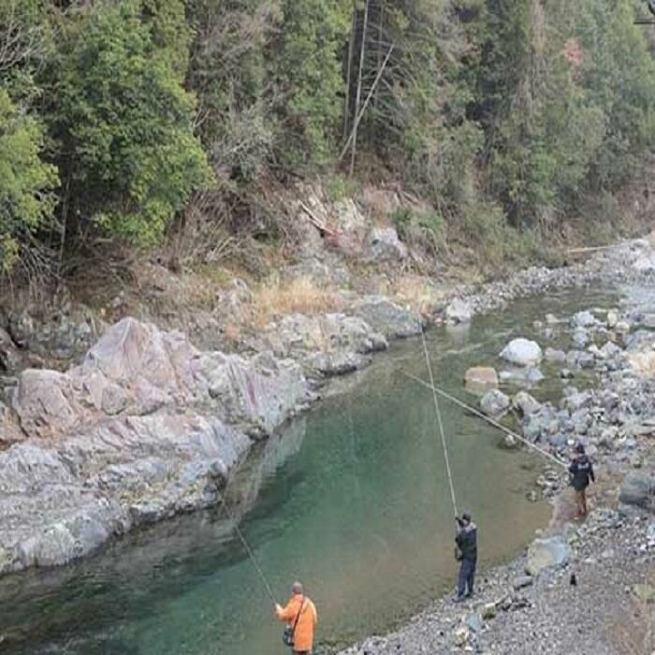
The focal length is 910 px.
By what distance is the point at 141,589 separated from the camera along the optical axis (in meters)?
15.0

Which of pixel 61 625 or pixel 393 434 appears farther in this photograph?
pixel 393 434

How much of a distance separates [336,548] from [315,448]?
211 inches

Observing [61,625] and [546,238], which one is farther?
[546,238]

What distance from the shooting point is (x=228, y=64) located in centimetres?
3019

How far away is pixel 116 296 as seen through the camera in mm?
25719

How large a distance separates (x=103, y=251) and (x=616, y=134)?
45.1 meters

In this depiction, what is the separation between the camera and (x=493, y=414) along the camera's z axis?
23578 mm

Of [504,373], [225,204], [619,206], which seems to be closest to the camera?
[504,373]

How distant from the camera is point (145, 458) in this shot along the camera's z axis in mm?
18281

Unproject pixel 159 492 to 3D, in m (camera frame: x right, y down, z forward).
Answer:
(-3.30, 3.25, 17.83)

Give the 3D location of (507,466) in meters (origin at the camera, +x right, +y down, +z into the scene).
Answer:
(4.01, 3.09, 20.16)

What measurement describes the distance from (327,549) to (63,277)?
1214 centimetres

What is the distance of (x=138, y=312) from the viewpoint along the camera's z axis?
1019 inches

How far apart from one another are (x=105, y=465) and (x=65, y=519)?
187 centimetres

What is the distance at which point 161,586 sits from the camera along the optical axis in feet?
49.8

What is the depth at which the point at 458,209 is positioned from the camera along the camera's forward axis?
44.7 meters

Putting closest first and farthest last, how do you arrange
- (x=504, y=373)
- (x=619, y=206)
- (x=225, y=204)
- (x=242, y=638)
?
(x=242, y=638)
(x=504, y=373)
(x=225, y=204)
(x=619, y=206)

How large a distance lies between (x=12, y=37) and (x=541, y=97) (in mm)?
33500

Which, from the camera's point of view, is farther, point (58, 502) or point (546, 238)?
point (546, 238)

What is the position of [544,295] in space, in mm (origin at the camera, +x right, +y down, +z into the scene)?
(9861, -1470, 41250)

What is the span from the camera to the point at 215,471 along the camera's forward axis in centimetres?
1883

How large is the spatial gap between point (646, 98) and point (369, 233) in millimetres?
33609
